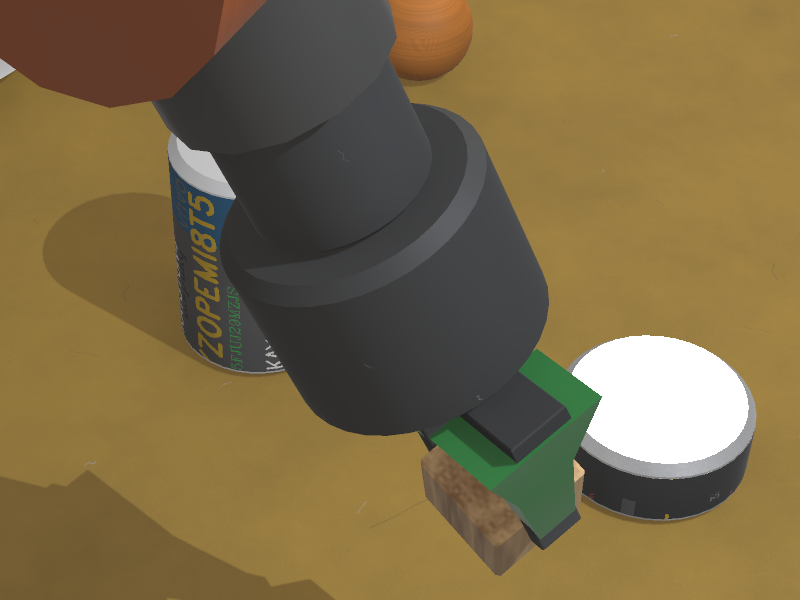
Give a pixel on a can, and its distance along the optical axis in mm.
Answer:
(663, 428), 768 mm

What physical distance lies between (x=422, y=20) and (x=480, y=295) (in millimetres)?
486

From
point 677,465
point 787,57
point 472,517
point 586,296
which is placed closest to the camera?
point 472,517

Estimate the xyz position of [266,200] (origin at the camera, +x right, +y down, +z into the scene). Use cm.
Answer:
(-3.6, -2.7, 48.8)

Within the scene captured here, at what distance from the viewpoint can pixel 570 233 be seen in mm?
915

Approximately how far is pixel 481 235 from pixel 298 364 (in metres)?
0.066

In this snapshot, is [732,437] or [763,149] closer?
[732,437]

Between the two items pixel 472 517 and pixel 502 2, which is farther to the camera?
pixel 502 2

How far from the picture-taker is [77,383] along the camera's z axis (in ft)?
2.721

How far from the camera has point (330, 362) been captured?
0.511 m

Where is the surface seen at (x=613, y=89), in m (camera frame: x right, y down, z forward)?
(0.118, -0.116, 1.008)

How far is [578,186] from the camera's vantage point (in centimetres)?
94.3

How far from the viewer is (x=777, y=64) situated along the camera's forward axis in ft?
3.376

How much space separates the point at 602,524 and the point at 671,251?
0.607 ft

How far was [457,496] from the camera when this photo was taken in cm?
58.4

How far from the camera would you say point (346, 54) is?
459mm

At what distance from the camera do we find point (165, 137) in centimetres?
96.7

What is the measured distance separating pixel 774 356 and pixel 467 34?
257mm
